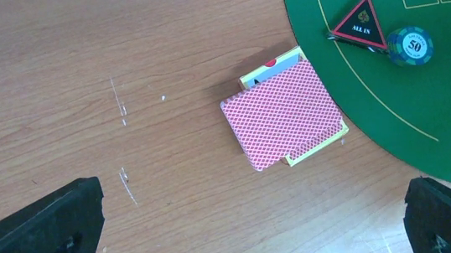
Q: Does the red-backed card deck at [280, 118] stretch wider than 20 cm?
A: No
